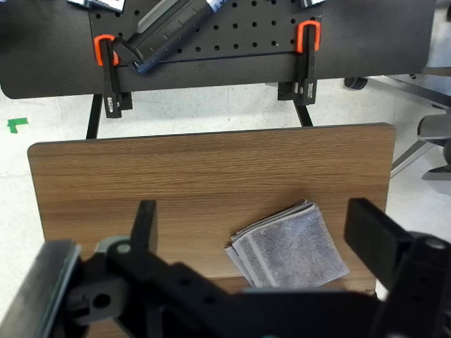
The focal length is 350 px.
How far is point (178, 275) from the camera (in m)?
0.093
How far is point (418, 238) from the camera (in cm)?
12.2
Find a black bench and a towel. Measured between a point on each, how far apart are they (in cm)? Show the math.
Black bench: at (45, 53), depth ≈ 50.0 cm
Towel: at (292, 249), depth ≈ 66.7 cm
Gap in the image plane ≈ 50.7 cm
Depth gap = 66.7 − 50.0 = 16.7 cm
Straight-line distance = √(gap in the image plane² + depth gap²) = √(50.7² + 16.7²) = 53.4 cm
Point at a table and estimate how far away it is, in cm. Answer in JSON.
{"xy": [184, 168], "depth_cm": 62.8}
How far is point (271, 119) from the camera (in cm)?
131.2
